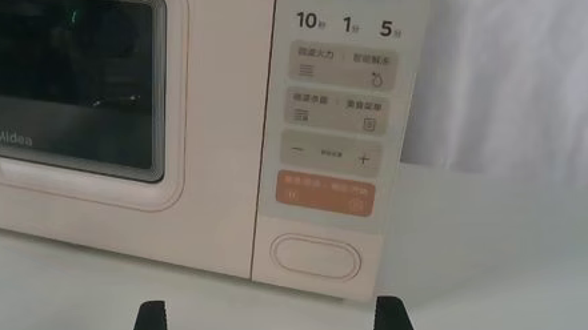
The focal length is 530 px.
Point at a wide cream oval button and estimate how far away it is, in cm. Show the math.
Position in the image: (314, 254)
Endpoints: (271, 249), (360, 264)
Span in the image = √((360 − 271)² + (264 − 249)²) = 90 px
Real span ≈ 5.7 cm
Depth = focal length × real span / span in the image = 530 × 5.7 / 90 = 33.6 cm
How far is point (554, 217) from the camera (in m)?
0.499
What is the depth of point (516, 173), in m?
0.651
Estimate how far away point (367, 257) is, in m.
0.329
